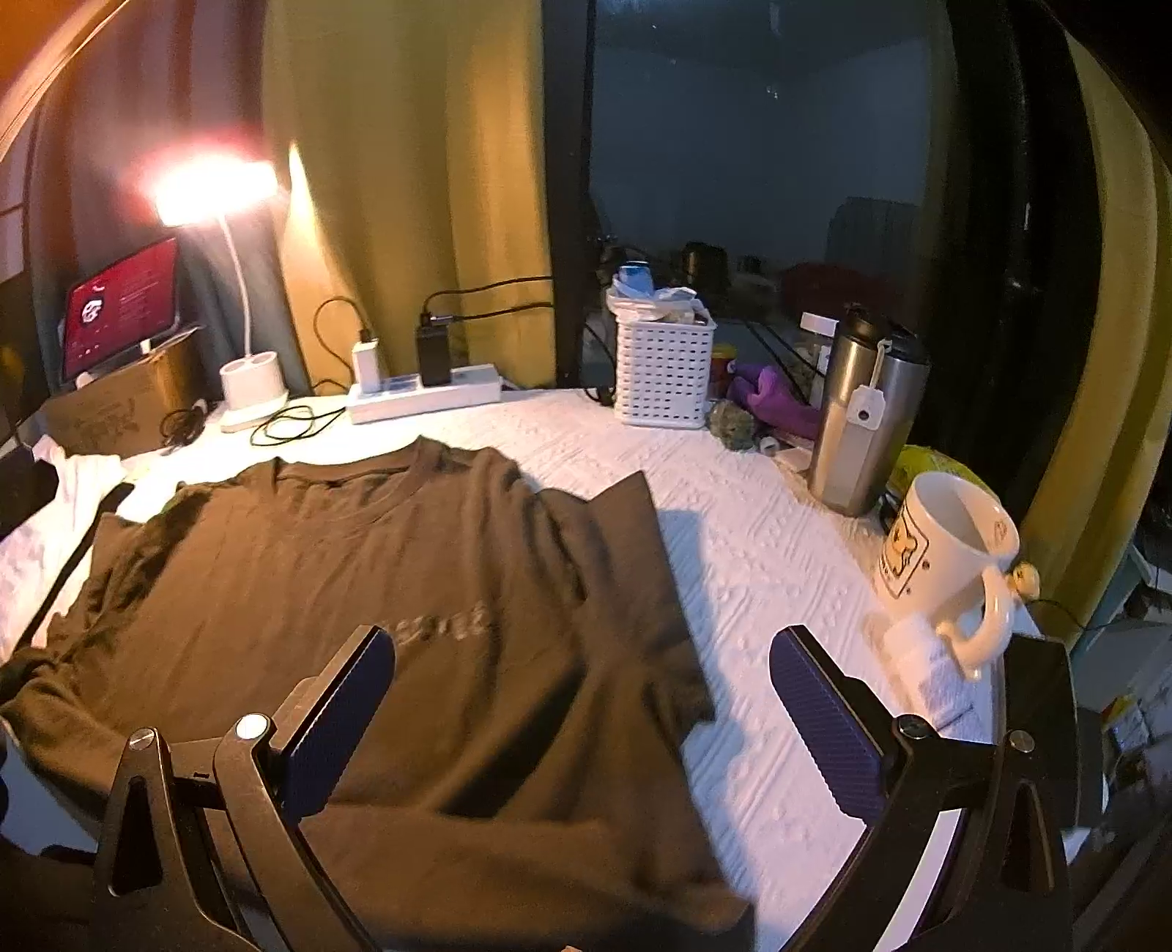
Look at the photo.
Prompt: How wide does the hand have to open to take the white basket? A rough figure will do. Answer in a sentence.
Response: It measures about 4 inches.

